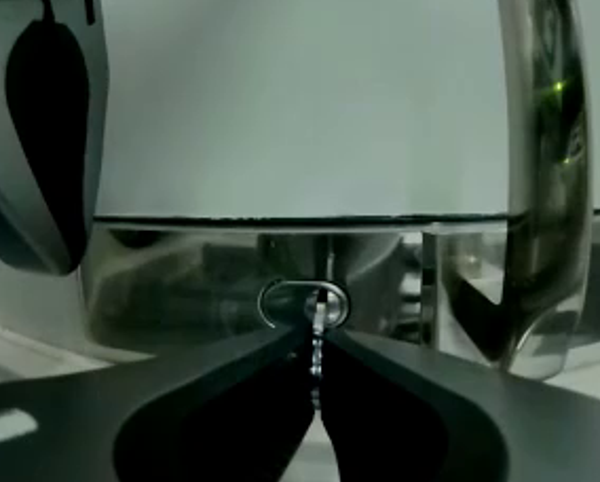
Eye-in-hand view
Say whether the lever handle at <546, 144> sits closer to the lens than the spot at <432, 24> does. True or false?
True.
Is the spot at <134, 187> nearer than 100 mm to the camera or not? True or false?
False.
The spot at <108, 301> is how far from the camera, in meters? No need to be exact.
0.16 m.
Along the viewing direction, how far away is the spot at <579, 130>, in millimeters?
57 mm.
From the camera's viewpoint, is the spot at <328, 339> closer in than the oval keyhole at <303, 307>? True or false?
True.
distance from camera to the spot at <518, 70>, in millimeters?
69 mm.
